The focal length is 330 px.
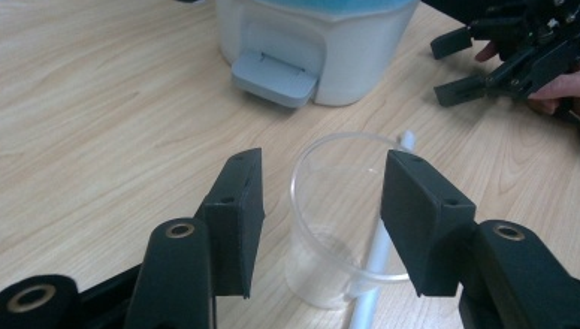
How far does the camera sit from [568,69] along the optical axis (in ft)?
0.943

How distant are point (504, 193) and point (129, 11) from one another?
1.312 ft

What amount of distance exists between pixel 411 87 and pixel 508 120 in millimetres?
104

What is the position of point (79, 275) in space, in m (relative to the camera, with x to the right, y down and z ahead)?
(-0.120, 0.064, 0.186)

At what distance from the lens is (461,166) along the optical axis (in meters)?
0.281

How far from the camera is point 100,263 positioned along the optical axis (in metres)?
0.191

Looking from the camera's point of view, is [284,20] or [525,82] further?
[525,82]

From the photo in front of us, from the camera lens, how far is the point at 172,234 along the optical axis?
0.234 feet

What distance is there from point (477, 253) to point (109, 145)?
24.5 centimetres

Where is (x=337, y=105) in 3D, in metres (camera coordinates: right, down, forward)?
(0.043, -0.054, 0.295)

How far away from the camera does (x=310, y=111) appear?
29.2cm

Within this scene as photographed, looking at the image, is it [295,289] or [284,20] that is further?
[284,20]

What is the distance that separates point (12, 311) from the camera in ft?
0.169

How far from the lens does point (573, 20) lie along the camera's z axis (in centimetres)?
25.7

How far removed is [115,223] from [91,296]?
16.3cm

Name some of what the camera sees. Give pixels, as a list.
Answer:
- clear plastic cup [341, 225]
- tube [378, 266]

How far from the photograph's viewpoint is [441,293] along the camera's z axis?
0.265ft

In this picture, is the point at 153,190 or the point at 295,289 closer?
the point at 295,289
